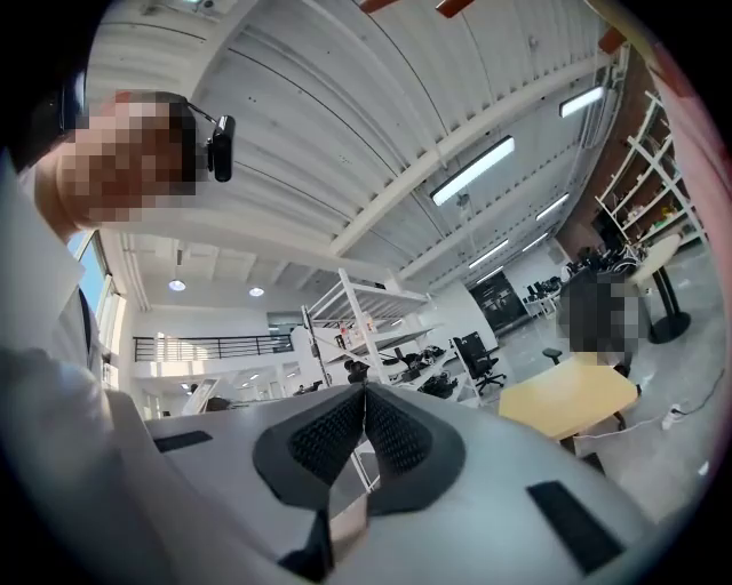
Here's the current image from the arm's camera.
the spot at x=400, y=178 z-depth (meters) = 1.66
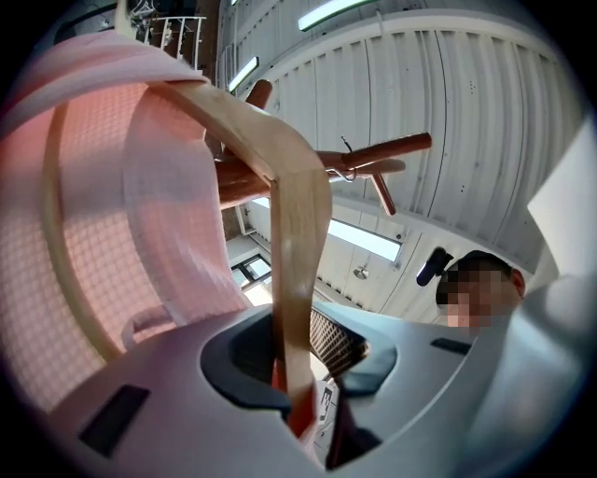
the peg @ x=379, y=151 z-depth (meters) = 0.12
